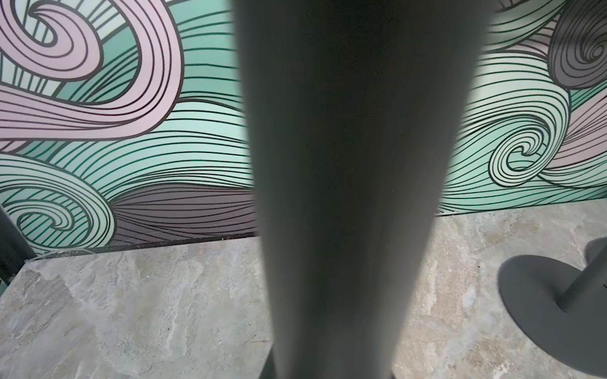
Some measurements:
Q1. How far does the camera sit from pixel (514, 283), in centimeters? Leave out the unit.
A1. 36.0

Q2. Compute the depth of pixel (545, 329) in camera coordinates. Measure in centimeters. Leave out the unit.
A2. 31.8

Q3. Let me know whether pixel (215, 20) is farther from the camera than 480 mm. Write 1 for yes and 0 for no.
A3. 0

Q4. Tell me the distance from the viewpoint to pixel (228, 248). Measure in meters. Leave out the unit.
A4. 0.414

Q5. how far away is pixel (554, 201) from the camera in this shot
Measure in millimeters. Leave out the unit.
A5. 488

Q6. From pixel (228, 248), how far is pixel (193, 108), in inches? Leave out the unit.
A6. 7.0

